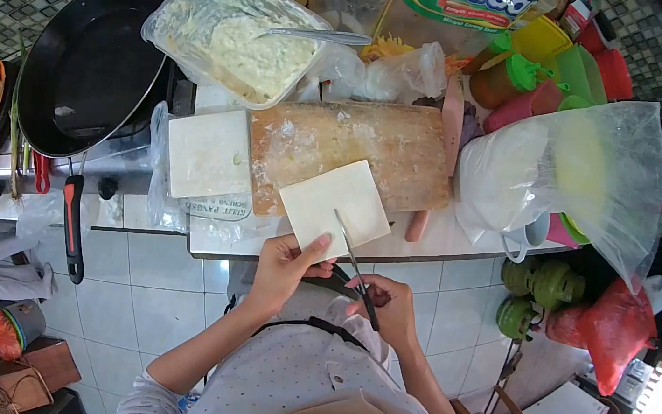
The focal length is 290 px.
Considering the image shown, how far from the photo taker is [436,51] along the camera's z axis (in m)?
0.28

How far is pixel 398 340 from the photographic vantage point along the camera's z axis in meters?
0.32

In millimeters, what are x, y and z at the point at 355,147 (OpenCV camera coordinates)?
(30, -71, 338)

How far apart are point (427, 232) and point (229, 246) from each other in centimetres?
28.8

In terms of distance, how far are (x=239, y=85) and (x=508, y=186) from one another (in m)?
0.33

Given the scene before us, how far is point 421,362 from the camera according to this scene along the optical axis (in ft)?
1.05

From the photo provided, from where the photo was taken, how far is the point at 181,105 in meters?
0.42

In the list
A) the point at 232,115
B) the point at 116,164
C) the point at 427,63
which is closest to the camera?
the point at 427,63

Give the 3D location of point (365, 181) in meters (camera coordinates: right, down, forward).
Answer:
(0.041, -0.030, 0.332)

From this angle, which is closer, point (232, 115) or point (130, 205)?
point (232, 115)

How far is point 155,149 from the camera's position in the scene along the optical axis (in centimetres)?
35.6

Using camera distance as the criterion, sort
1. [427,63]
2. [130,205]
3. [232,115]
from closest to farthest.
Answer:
[427,63] < [232,115] < [130,205]

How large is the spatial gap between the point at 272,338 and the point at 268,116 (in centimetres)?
26.5

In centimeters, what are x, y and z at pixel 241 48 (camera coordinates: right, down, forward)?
(-8.2, -16.1, 24.7)

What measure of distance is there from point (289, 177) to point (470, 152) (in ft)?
0.83

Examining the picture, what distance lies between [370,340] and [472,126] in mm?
355

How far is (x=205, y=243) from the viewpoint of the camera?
362mm

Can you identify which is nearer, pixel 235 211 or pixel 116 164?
pixel 235 211

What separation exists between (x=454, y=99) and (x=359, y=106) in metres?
0.16

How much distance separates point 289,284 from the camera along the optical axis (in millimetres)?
302

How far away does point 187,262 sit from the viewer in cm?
120.8

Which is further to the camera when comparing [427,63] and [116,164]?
[116,164]

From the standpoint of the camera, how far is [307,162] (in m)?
0.33
